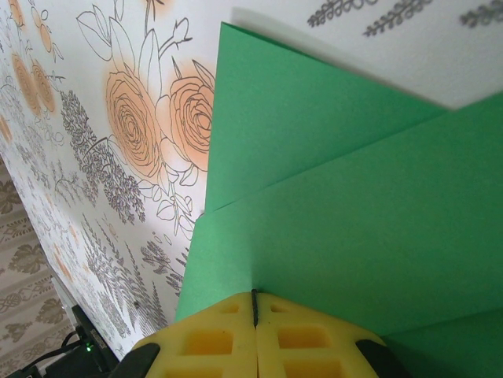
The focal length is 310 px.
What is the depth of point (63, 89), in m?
0.152
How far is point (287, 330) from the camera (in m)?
0.069
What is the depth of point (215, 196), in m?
0.087
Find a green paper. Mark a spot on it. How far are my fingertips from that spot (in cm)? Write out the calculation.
Where the fingertips would meet: at (257, 305), depth ≈ 9.3 cm
Green paper: at (381, 238), depth ≈ 5.5 cm
Forward = object depth − fingertip depth = 5.5 − 9.3 = -3.8 cm
Right of the fingertips ≈ 2.2 cm
Down from the fingertips ≈ -2.7 cm
Total distance = √(forward² + right² + down²) = √((-3.8)² + 2.2² + (-2.7)²) = 5.2 cm
